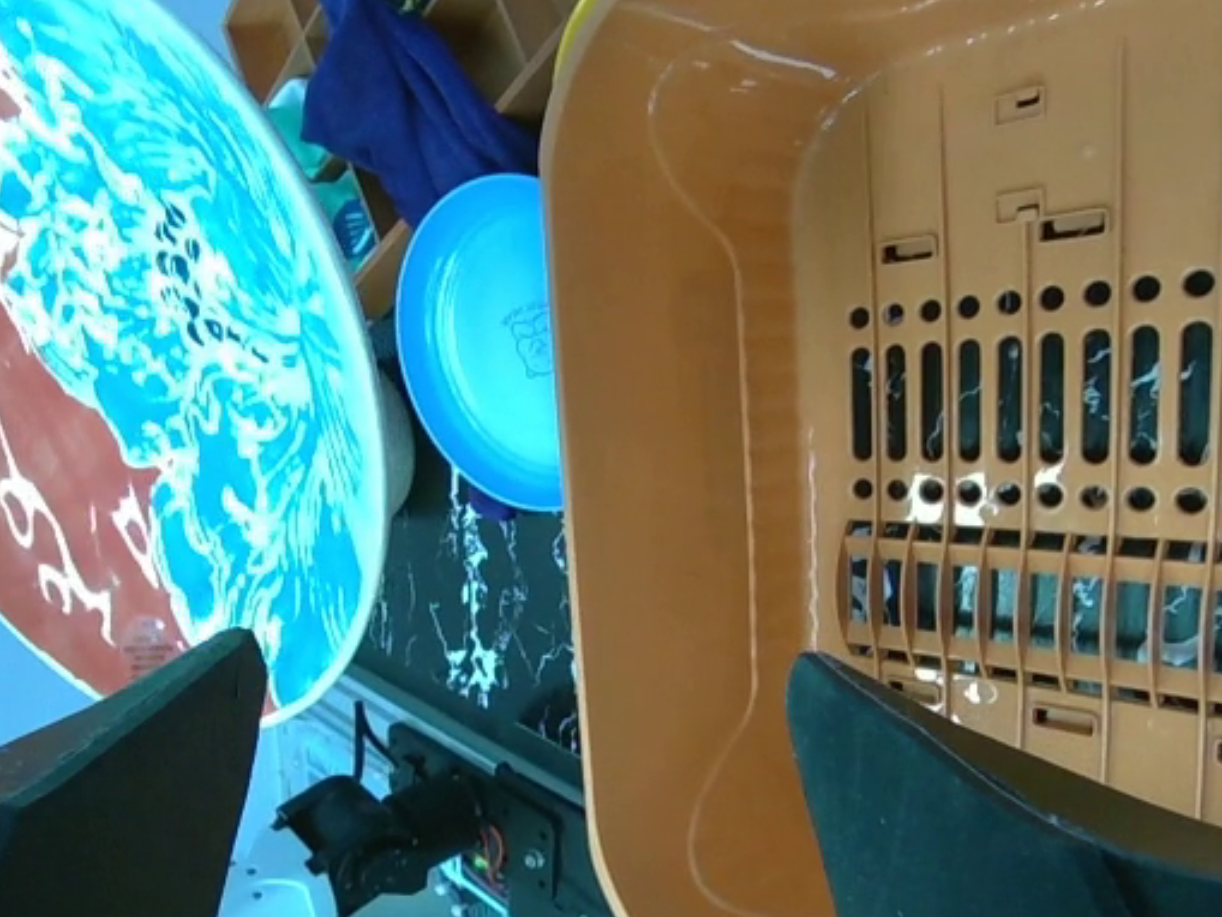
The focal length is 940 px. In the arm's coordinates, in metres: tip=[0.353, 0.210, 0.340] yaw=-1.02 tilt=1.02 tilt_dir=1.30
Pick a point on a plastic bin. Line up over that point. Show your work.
Plastic bin: pixel (709, 428)
Going straight down, the gripper lands at: (1123, 475)
Error right in the image ≈ -0.139 m
Error up in the image ≈ 0.015 m
Image right, in the arm's axes = (cos(yaw), sin(yaw)) = (cos(-1.02), sin(-1.02)) = (0.523, -0.852)
Image up, in the arm's axes = (-sin(yaw), cos(yaw)) = (0.852, 0.523)
Move = error right * image right + error up * image up = -0.139 * (0.523, -0.852) + 0.015 * (0.852, 0.523) = (-0.060, 0.126) m
Goal = tip + move = (0.353, 0.210) + (-0.060, 0.126) = (0.293, 0.336) m
Distance to move = sqrt((-0.060)^2 + 0.126^2) = 0.140 m
Lined up already (within 0.02 m)? 0.140 >= 0.02, so no
